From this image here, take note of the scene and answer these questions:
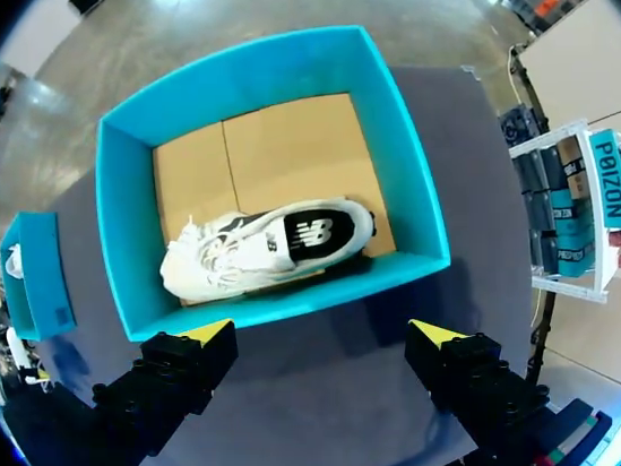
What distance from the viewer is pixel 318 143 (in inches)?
13.41

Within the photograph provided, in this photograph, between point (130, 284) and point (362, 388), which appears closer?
point (130, 284)

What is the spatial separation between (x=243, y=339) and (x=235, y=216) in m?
0.20

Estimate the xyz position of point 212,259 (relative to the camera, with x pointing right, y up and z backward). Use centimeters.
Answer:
(-11.1, -3.0, -25.3)

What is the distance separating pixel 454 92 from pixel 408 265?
379 millimetres

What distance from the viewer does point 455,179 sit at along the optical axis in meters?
0.34

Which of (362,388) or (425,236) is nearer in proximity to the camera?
(425,236)

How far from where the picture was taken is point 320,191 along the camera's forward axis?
341 millimetres

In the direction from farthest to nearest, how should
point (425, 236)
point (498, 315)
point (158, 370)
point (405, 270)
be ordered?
point (498, 315) → point (425, 236) → point (405, 270) → point (158, 370)

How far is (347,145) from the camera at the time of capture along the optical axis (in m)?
0.34

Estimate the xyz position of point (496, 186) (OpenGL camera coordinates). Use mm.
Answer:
(346, 91, -342)

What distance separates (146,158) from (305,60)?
0.978ft

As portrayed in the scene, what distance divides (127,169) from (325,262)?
1.038 feet

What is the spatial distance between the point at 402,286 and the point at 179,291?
12.75 inches

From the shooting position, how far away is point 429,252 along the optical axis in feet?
0.76

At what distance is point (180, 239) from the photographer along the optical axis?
26.6cm

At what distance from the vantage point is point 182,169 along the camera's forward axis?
1.117ft

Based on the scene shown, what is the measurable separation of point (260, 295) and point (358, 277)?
0.407ft

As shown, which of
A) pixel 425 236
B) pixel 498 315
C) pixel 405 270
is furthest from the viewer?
pixel 498 315

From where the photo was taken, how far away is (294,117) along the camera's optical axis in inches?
13.40

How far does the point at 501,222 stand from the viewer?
0.34 m

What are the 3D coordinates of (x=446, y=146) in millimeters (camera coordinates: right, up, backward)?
(232, 152, -344)

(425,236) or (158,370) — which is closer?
(158,370)
